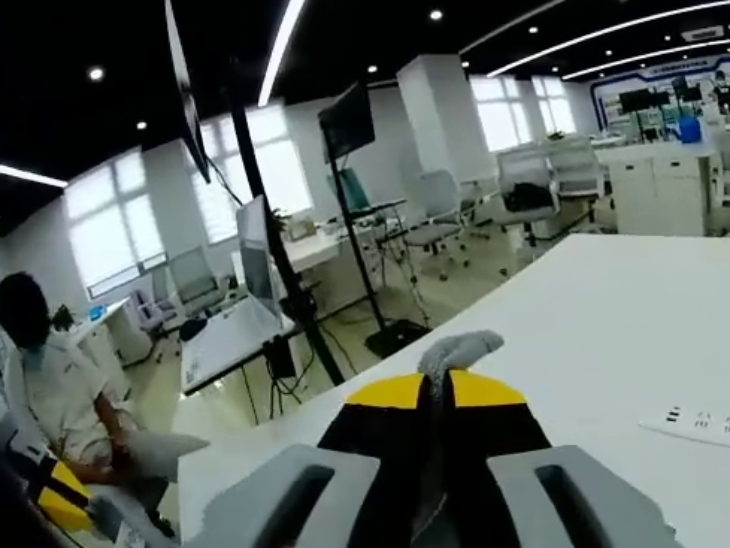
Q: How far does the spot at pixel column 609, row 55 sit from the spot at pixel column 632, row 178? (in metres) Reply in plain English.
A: Straight-line distance, the spot at pixel column 632, row 178 to the spot at pixel column 609, row 55: 4.41 metres.
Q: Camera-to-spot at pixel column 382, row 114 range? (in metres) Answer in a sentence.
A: The distance between the lens and the spot at pixel column 382, row 114 is 4.60 metres.
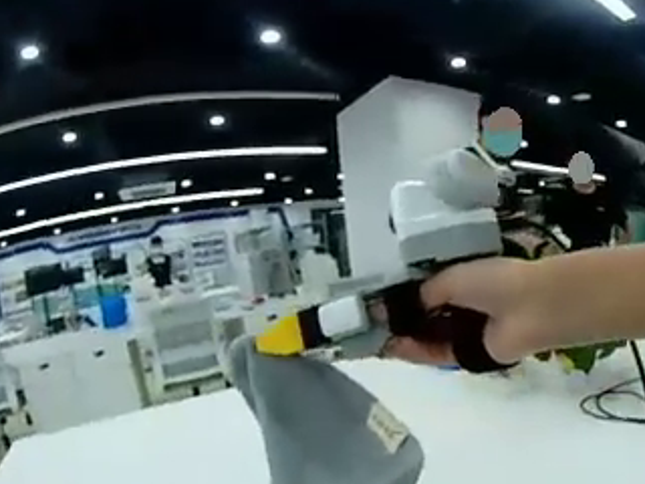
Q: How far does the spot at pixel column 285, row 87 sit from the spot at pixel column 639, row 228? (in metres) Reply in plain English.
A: Straight-line distance, the spot at pixel column 639, row 228 to the spot at pixel column 285, row 87: 3.28 metres.
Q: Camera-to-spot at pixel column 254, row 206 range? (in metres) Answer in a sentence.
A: The distance between the lens and the spot at pixel column 254, row 206 is 6.32 metres.
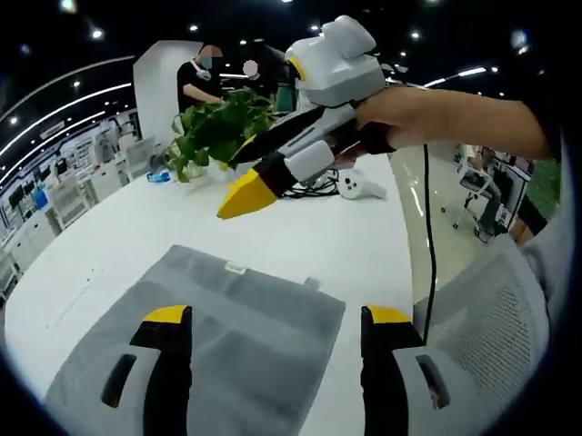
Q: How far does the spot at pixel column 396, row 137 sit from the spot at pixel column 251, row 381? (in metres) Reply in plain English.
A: Straight-line distance, the spot at pixel column 251, row 381 to the spot at pixel column 396, row 137: 0.29 metres.
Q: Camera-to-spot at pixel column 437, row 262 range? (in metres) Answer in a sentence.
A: The distance between the lens and the spot at pixel column 437, row 262 is 1.29 metres.
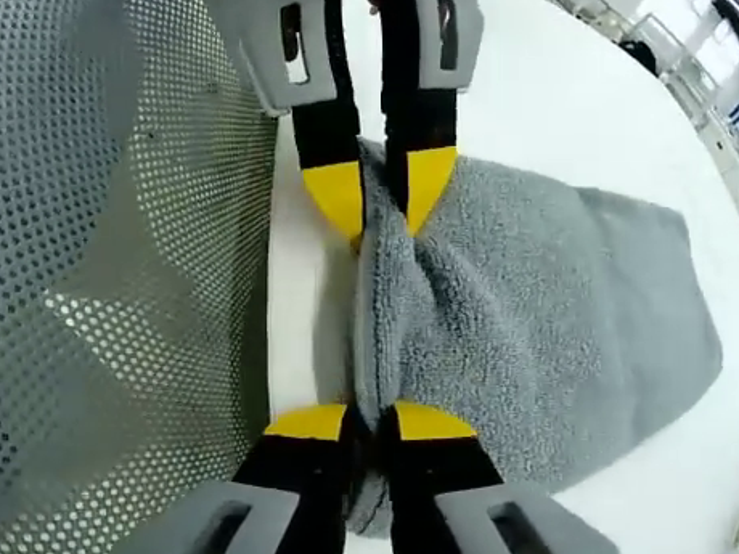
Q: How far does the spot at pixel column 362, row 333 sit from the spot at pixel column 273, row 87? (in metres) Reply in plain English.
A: Straight-line distance, the spot at pixel column 273, row 87 to the spot at pixel column 362, row 333: 0.09 metres.
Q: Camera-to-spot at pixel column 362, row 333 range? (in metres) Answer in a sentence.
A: The distance between the lens and the spot at pixel column 362, row 333 is 0.13 metres.
